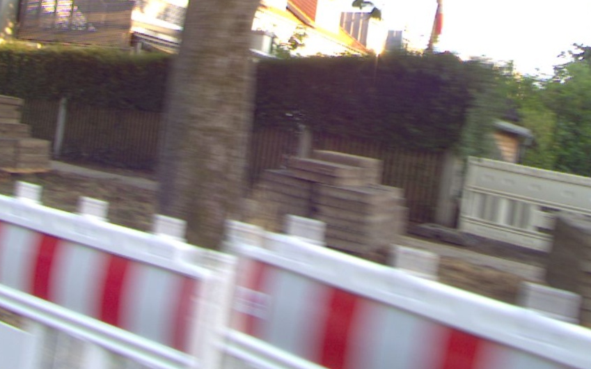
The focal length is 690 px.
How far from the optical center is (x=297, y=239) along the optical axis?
20.1ft

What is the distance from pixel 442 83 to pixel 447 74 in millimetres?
194

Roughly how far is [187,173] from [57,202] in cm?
257

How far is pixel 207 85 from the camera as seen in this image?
519 cm

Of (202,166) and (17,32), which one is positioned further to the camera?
(17,32)

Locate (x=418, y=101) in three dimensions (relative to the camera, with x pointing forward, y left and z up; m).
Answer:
(9.51, -1.72, 1.12)

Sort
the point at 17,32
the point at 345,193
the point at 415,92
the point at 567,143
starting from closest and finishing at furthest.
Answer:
the point at 345,193 < the point at 415,92 < the point at 567,143 < the point at 17,32

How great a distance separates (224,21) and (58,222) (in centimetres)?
246

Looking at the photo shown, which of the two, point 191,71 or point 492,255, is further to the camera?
point 492,255

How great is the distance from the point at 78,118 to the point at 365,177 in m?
8.55

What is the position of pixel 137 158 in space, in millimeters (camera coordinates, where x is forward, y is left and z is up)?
(12527, 2873, 463)

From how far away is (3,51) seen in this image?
14.6 meters

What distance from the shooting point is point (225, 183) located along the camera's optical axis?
207 inches

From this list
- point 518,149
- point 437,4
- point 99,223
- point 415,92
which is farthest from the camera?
point 437,4

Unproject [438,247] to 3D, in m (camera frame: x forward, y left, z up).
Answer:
(7.70, -1.59, -0.67)

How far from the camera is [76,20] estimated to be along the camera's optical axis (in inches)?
679

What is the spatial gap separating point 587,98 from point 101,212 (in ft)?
39.7

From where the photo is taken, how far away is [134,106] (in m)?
12.7

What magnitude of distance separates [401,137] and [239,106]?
190 inches

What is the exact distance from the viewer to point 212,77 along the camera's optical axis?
520cm

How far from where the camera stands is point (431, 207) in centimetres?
957

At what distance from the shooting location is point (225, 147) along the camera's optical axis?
527 cm

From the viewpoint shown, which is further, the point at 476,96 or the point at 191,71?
the point at 476,96
